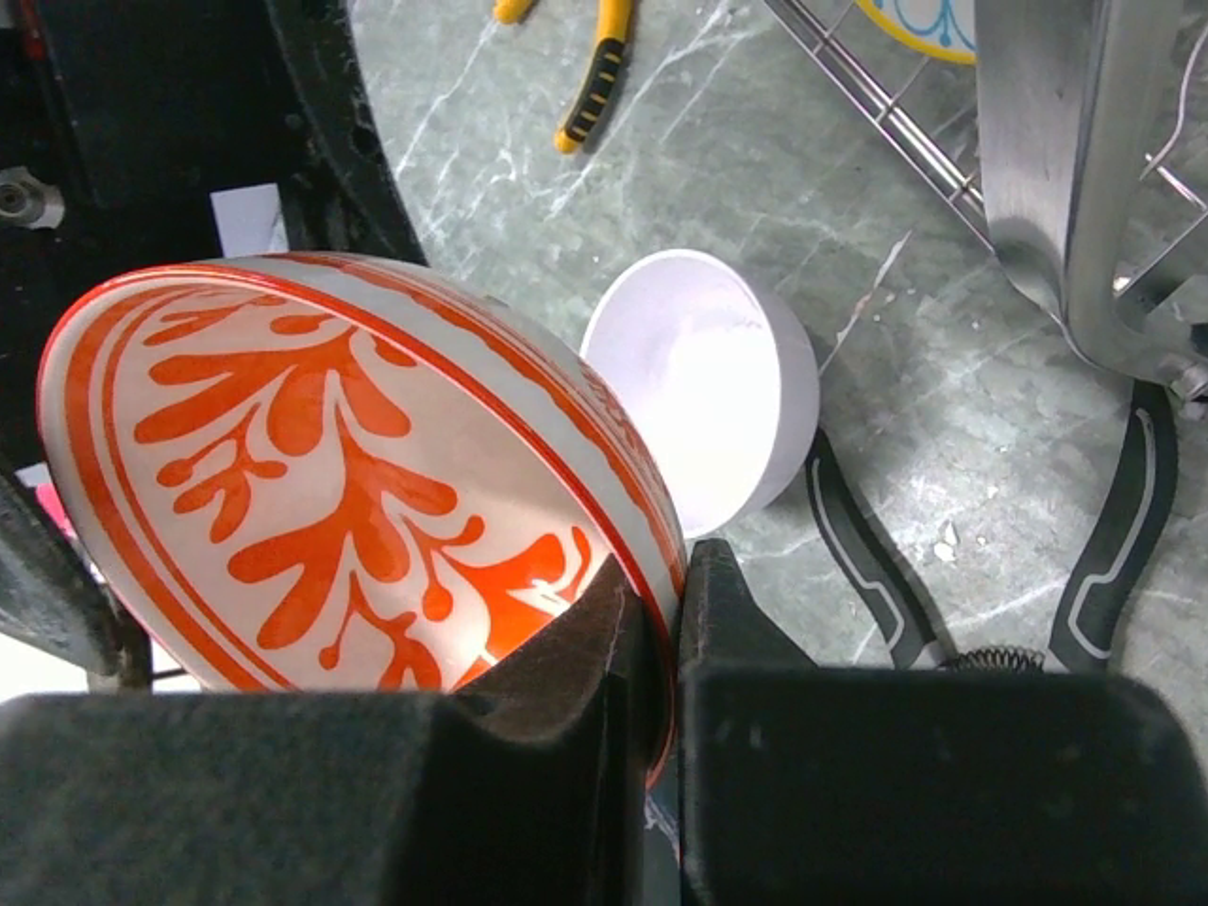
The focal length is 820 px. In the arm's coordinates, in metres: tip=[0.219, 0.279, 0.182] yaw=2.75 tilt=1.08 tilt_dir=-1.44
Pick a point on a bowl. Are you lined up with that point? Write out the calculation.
Bowl: at (695, 344)
Spot straight below the gripper: (1048, 506)
Gap right in the picture: about -0.149 m
Gap up in the picture: about 0.066 m
Picture right, in the arm's axes = (cos(yaw), sin(yaw)) = (cos(2.75), sin(2.75)) = (-0.924, 0.382)
Picture up, in the arm's axes = (-sin(yaw), cos(yaw)) = (-0.382, -0.924)
Move = gap right * picture right + gap up * picture up = -0.149 * (-0.924, 0.382) + 0.066 * (-0.382, -0.924) = (0.112, -0.118) m
Target = tip + move = (0.219, 0.279) + (0.112, -0.118) = (0.331, 0.161) m
Length of the move = sqrt(0.112^2 + (-0.118)^2) = 0.163 m
Lined up (within 0.02 m)? 0.163 >= 0.02, so no
